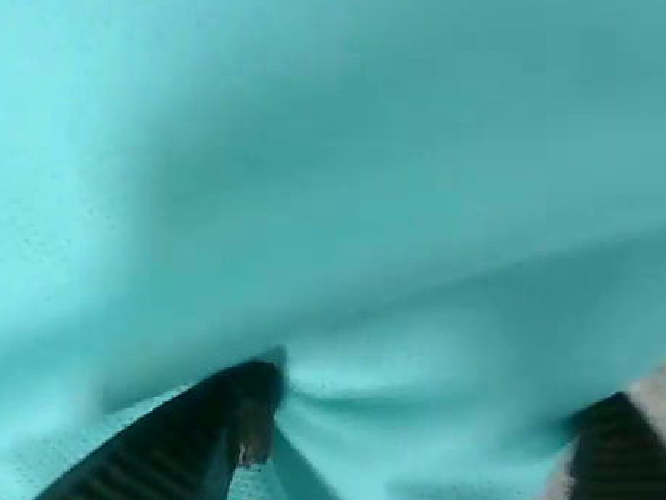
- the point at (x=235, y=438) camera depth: 11 centimetres.
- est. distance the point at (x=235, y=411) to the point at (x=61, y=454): 4 centimetres.
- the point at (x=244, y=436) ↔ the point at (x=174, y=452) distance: 2 centimetres.
